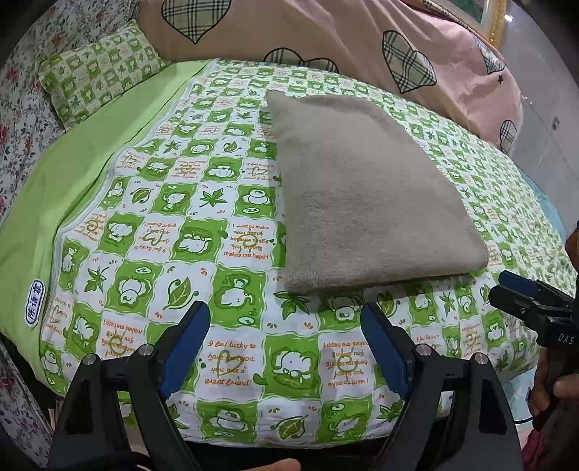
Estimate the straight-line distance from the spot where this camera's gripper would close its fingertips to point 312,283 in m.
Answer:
0.021

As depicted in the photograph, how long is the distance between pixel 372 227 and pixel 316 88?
0.419 m

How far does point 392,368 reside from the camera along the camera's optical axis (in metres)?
0.071

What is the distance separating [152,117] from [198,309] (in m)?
0.358

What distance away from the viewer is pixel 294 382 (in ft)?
0.397

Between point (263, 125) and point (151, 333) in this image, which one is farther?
point (263, 125)

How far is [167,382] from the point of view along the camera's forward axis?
0.199ft

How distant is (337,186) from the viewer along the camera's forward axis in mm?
161

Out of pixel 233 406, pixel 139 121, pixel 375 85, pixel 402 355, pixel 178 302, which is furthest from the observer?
pixel 375 85

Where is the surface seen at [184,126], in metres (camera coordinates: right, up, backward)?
(-0.150, 0.174, -0.276)

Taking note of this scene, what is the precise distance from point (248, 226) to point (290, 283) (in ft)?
0.226

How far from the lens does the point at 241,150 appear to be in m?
0.256

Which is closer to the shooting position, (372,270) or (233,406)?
(233,406)

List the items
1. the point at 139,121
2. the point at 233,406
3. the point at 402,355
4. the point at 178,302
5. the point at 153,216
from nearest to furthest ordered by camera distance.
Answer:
1. the point at 402,355
2. the point at 233,406
3. the point at 178,302
4. the point at 153,216
5. the point at 139,121

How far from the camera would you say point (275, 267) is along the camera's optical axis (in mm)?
168

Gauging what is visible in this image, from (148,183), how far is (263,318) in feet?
0.603

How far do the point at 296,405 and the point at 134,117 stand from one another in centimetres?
46.4

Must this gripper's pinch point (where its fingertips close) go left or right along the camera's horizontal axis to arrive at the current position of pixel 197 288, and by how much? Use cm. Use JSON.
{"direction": "left", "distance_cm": 6.2}

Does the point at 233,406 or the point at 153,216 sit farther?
the point at 153,216

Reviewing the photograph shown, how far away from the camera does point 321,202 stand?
15.7 cm

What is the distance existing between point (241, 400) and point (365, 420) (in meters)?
0.088

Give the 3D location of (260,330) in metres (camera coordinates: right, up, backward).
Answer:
(-0.016, -0.057, -0.138)

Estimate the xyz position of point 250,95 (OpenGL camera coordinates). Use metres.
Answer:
(-0.064, 0.275, -0.348)

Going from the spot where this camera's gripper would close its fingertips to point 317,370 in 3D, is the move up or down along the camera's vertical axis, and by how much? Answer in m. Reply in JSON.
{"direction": "down", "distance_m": 0.048}

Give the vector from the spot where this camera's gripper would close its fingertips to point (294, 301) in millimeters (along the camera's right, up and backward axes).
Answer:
(7, -6, -23)

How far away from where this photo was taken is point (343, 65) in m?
0.438

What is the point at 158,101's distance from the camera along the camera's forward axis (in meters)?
0.319
